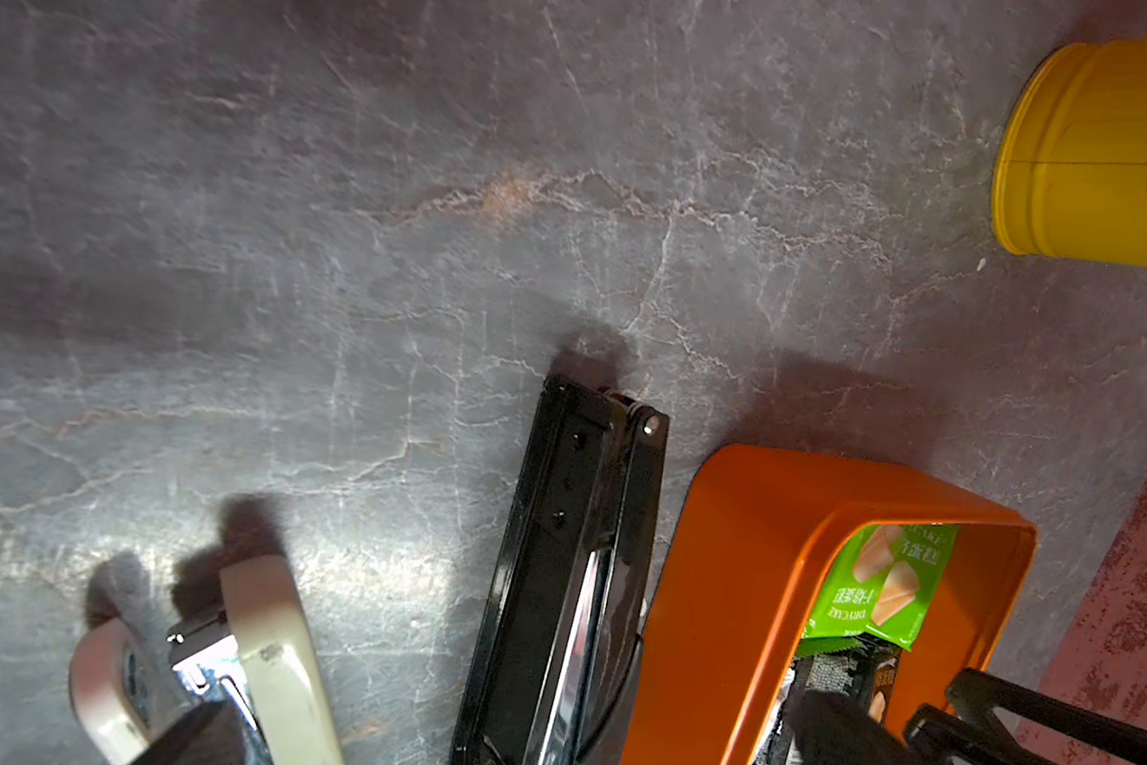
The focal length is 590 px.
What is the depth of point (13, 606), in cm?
13.6
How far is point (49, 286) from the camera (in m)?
0.123
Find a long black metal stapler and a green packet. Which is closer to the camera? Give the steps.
Long black metal stapler: pixel (558, 649), depth ≈ 18.0 cm
Green packet: pixel (888, 565), depth ≈ 27.2 cm
Comparison: 18.0 < 27.2
Closer: long black metal stapler
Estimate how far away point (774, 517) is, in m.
0.207
